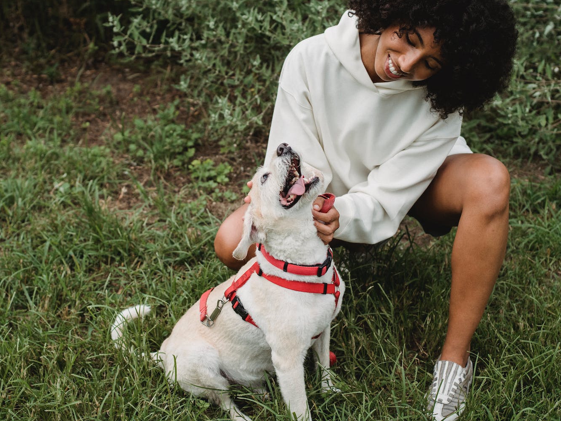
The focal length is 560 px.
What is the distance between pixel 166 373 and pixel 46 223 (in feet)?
4.79

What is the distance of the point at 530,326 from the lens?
2720 millimetres

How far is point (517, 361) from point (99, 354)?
1.88m

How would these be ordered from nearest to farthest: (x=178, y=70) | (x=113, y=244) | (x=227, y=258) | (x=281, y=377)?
1. (x=281, y=377)
2. (x=227, y=258)
3. (x=113, y=244)
4. (x=178, y=70)

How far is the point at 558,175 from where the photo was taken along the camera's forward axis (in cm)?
381

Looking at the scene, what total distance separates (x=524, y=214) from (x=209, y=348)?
2253 mm

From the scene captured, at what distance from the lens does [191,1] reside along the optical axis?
394 cm

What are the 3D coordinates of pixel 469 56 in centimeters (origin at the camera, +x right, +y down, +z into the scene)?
(77, -63, 228)

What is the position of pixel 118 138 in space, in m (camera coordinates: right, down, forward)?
(-1.20, -0.53, 4.16)

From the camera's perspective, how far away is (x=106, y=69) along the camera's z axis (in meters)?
4.94

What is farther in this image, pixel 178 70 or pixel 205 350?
pixel 178 70

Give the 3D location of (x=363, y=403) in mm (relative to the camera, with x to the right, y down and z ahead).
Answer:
(340, 792, 2323)

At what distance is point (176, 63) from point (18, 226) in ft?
6.75

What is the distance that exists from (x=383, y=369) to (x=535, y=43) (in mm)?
2638

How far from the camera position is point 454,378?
2352 mm

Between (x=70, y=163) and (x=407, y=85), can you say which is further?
(x=70, y=163)

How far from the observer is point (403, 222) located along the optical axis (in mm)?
3491

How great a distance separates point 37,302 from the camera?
297 centimetres

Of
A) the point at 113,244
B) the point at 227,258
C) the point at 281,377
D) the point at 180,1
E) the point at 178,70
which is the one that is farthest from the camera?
the point at 178,70

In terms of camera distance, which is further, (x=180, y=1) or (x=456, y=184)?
(x=180, y=1)

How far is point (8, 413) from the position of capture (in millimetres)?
2369

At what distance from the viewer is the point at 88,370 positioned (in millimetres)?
2587

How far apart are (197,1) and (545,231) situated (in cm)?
273
